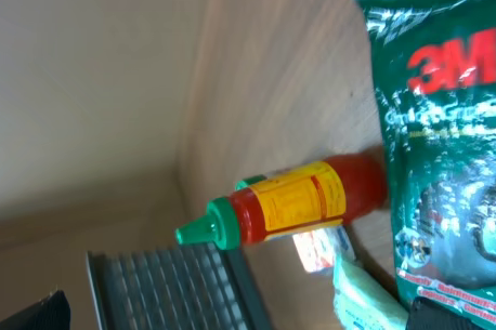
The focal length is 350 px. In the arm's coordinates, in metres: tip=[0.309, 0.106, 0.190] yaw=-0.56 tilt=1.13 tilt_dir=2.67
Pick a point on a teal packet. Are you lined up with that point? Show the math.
Teal packet: pixel (481, 60)
Spot straight below the gripper: right of the image
Offset right in the image ≈ -0.070 m
Offset up in the image ≈ 0.042 m
Image right, in the arm's axes = (cos(yaw), sin(yaw)) = (cos(-0.56), sin(-0.56)) = (0.847, -0.531)
Image up, in the arm's axes = (-sin(yaw), cos(yaw)) = (0.531, 0.847)
Move = offset right * image right + offset up * image up = -0.070 * (0.847, -0.531) + 0.042 * (0.531, 0.847) = (-0.037, 0.073) m
New position = tip + move = (0.309, 0.106) + (-0.037, 0.073) = (0.272, 0.179) m
Length of the move = sqrt((-0.037)^2 + 0.073^2) = 0.082 m
Lined up (within 0.02 m)? 0.082 >= 0.02, so no
